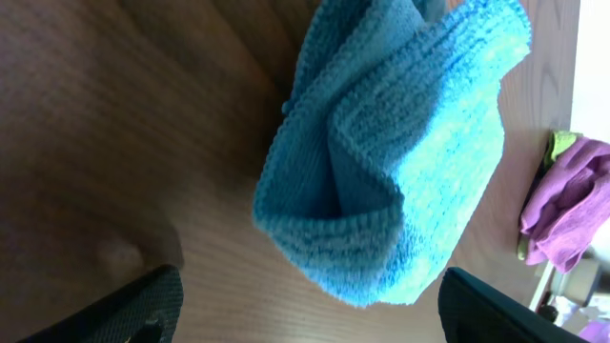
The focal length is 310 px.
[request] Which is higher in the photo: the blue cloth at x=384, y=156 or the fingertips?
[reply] The blue cloth at x=384, y=156 is higher in the photo.
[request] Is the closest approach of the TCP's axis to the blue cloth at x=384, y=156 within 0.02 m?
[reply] No.
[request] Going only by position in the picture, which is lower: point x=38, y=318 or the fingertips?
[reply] In the picture, point x=38, y=318 appears lower than the fingertips.
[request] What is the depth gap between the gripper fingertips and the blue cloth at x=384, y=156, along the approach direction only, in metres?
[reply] Something like 0.023 m.
